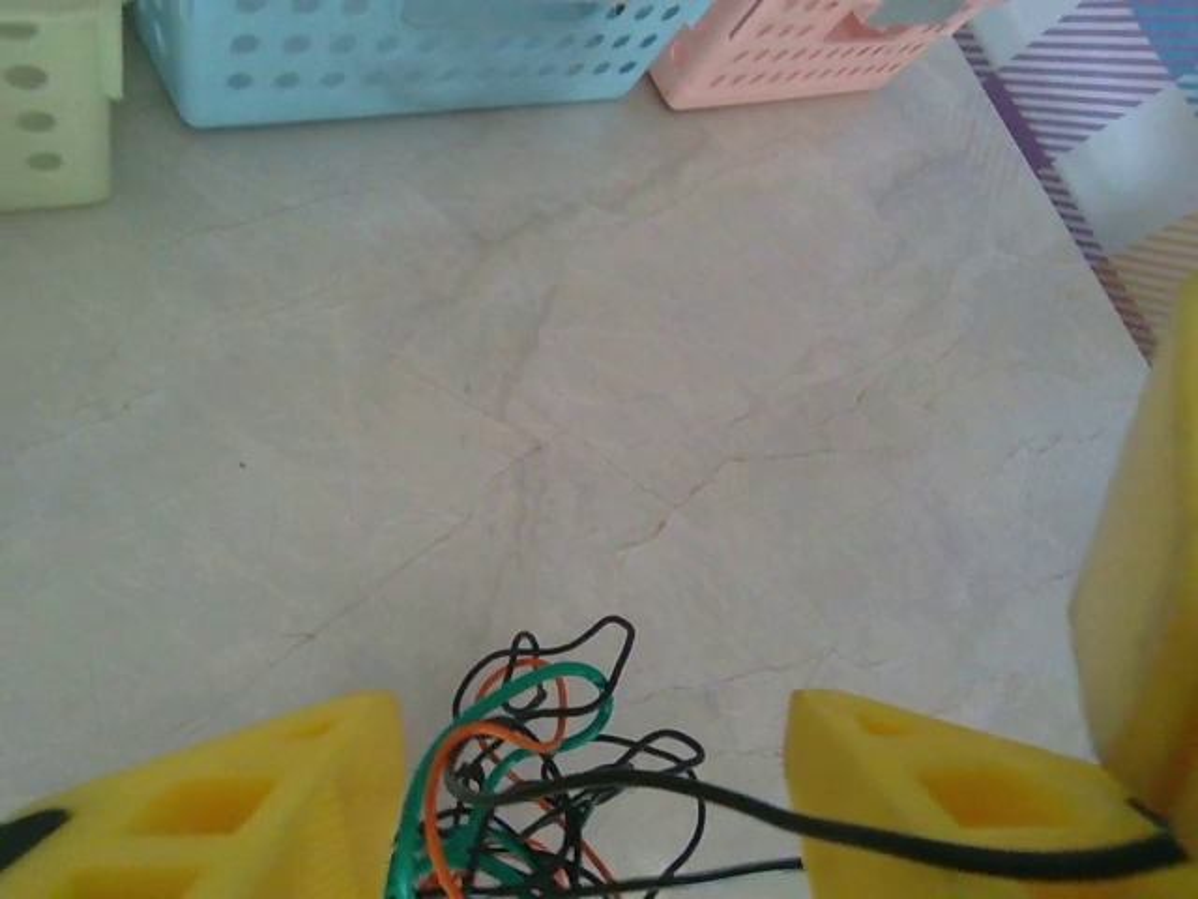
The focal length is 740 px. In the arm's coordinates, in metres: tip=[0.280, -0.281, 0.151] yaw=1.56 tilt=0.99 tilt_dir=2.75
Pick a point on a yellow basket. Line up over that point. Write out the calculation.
Yellow basket: at (60, 45)
Where the gripper would land: (594, 730)
Gap right in the picture ≈ -0.096 m
Gap up in the picture ≈ 0.139 m
Picture right, in the arm's axes = (cos(yaw), sin(yaw)) = (cos(1.56), sin(1.56)) = (0.011, 1.000)
Picture up, in the arm's axes = (-sin(yaw), cos(yaw)) = (-1.000, 0.011)
Move = gap right × picture right + gap up × picture up = -0.096 × (0.011, 1.000) + 0.139 × (-1.000, 0.011) = (-0.140, -0.094) m
Target = tip + move = (0.280, -0.281) + (-0.140, -0.094) = (0.140, -0.375) m
Length of the move = √((-0.140)² + (-0.094)²) = 0.169 m
Lined up before the move (within 0.02 m)? 0.169 ≥ 0.02, so no
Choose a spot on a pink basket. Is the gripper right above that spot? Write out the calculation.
Pink basket: at (755, 51)
Where the gripper would land: (594, 730)
Gap right in the picture ≈ 0.125 m
Gap up in the picture ≈ 0.288 m
Picture right, in the arm's axes = (cos(yaw), sin(yaw)) = (cos(1.56), sin(1.56)) = (0.011, 1.000)
Picture up, in the arm's axes = (-sin(yaw), cos(yaw)) = (-1.000, 0.011)
Move = gap right × picture right + gap up × picture up = 0.125 × (0.011, 1.000) + 0.288 × (-1.000, 0.011) = (-0.287, 0.128) m
Target = tip + move = (0.280, -0.281) + (-0.287, 0.128) = (-0.007, -0.153) m
Length of the move = √((-0.287)² + 0.128²) = 0.314 m
Lined up (within 0.02 m)? 0.314 ≥ 0.02, so no
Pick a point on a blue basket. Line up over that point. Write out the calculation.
Blue basket: at (238, 60)
Where the gripper would land: (594, 730)
Gap right in the picture ≈ -0.066 m
Gap up in the picture ≈ 0.185 m
Picture right, in the arm's axes = (cos(yaw), sin(yaw)) = (cos(1.56), sin(1.56)) = (0.011, 1.000)
Picture up, in the arm's axes = (-sin(yaw), cos(yaw)) = (-1.000, 0.011)
Move = gap right × picture right + gap up × picture up = -0.066 × (0.011, 1.000) + 0.185 × (-1.000, 0.011) = (-0.186, -0.064) m
Target = tip + move = (0.280, -0.281) + (-0.186, -0.064) = (0.094, -0.345) m
Length of the move = √((-0.186)² + (-0.064)²) = 0.197 m
Lined up before the move (within 0.02 m)? 0.197 ≥ 0.02, so no
